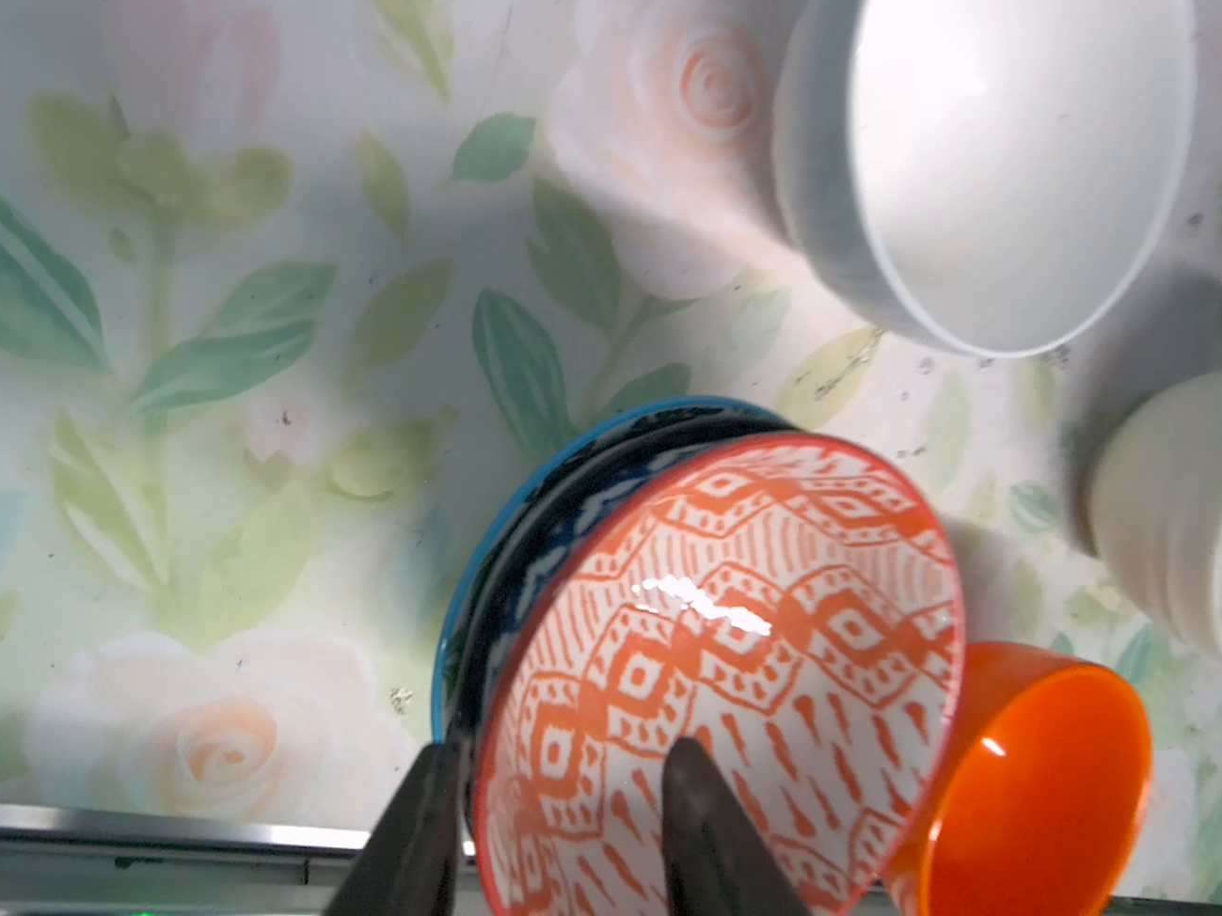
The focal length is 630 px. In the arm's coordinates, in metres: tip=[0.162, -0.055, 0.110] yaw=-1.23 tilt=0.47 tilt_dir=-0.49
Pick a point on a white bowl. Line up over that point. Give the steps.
White bowl: pixel (986, 90)
Going straight down, the gripper lands at: (443, 520)
Gap right in the picture ≈ 0.175 m
Gap up in the picture ≈ 0.122 m
Picture right, in the arm's axes = (cos(yaw), sin(yaw)) = (cos(-1.23), sin(-1.23)) = (0.334, -0.942)
Picture up, in the arm's axes = (-sin(yaw), cos(yaw)) = (0.942, 0.334)
Move = gap right × picture right + gap up × picture up = 0.175 × (0.334, -0.942) + 0.122 × (0.942, 0.334) = (0.173, -0.124) m
Target = tip + move = (0.162, -0.055) + (0.173, -0.124) = (0.335, -0.179) m
Distance to move = √(0.173² + (-0.124)²) = 0.213 m
Lined up to begin with (within 0.02 m)? 0.213 ≥ 0.02, so no
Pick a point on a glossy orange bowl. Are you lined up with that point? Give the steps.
Glossy orange bowl: pixel (1023, 831)
Going straight down, the gripper lands at: (443, 520)
Gap right in the picture ≈ 0.217 m
Gap up in the picture ≈ -0.135 m
Picture right, in the arm's axes = (cos(yaw), sin(yaw)) = (cos(-1.23), sin(-1.23)) = (0.334, -0.942)
Picture up, in the arm's axes = (-sin(yaw), cos(yaw)) = (0.942, 0.334)
Move = gap right × picture right + gap up × picture up = 0.217 × (0.334, -0.942) + (-0.135) × (0.942, 0.334) = (-0.055, -0.250) m
Target = tip + move = (0.162, -0.055) + (-0.055, -0.250) = (0.107, -0.305) m
Distance to move = √((-0.055)² + (-0.250)²) = 0.256 m
Lined up (within 0.02 m)? 0.256 ≥ 0.02, so no
